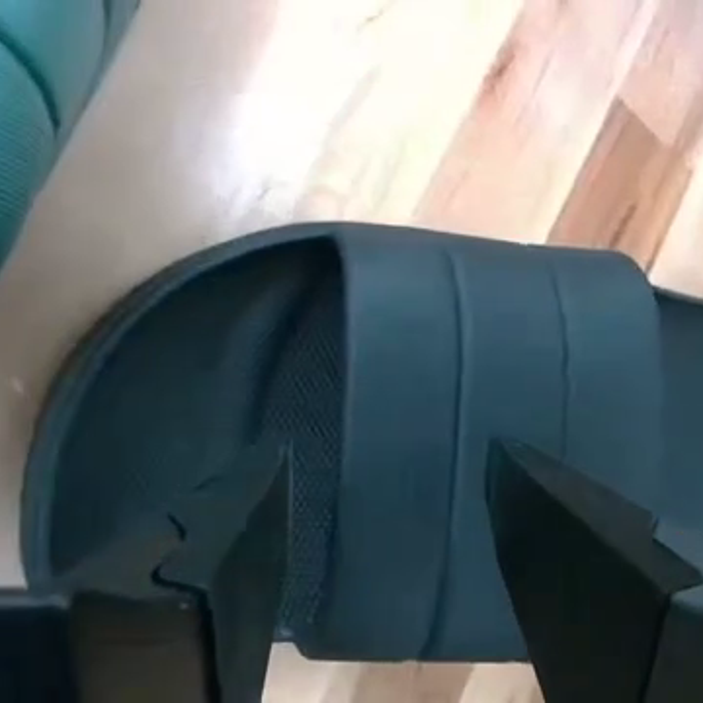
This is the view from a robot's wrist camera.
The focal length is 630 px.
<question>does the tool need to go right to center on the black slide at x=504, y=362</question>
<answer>Yes.</answer>
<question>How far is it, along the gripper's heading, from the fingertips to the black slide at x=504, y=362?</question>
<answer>2.2 cm.</answer>
